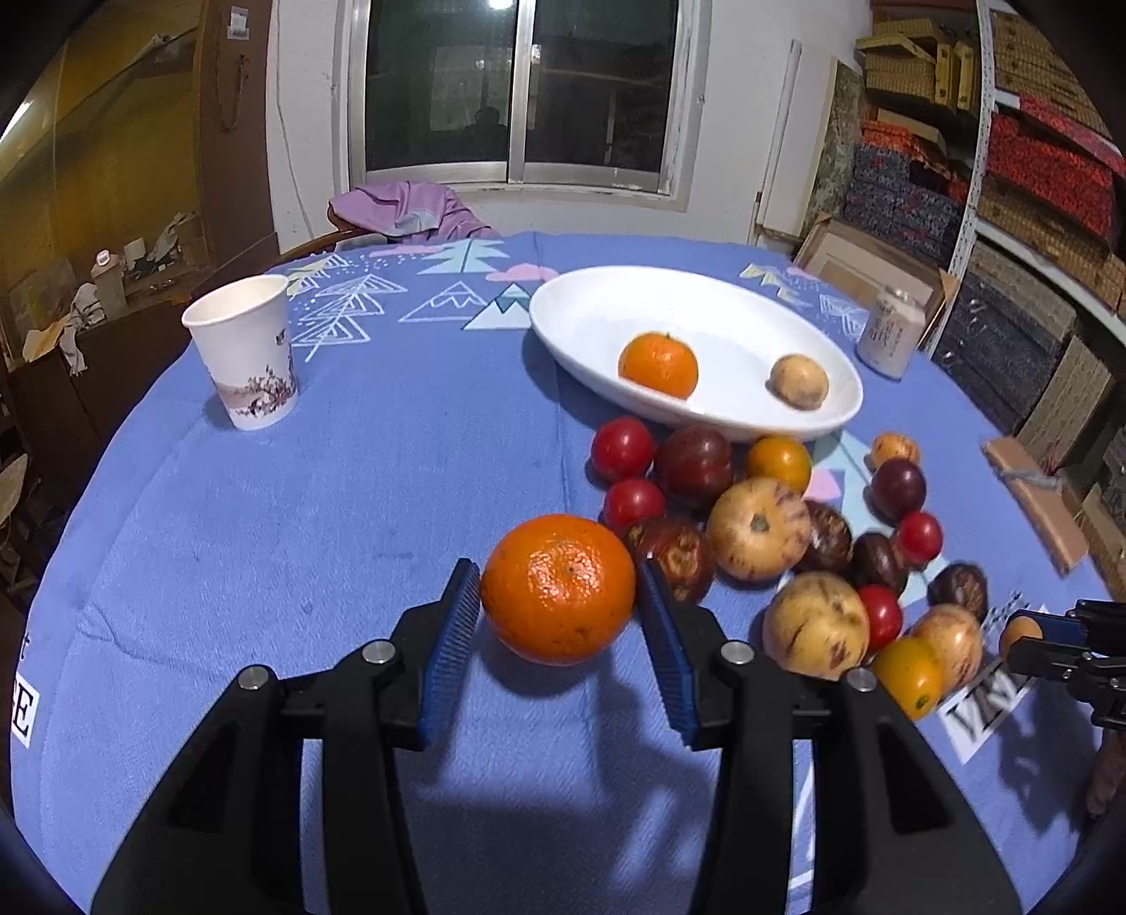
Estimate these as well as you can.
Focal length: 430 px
**In the photo, is the blue cloth seen at (x=212, y=547) further right or further left than the orange seen at (x=557, y=583)?**
left

**Does moving the blue cloth seen at (x=212, y=547) to where the purple cloth seen at (x=405, y=211) is mean moving it farther from the camera or closer to the camera?**
farther

**Would moving the paper cup left or right bring it to the horizontal centre of the image?**
right

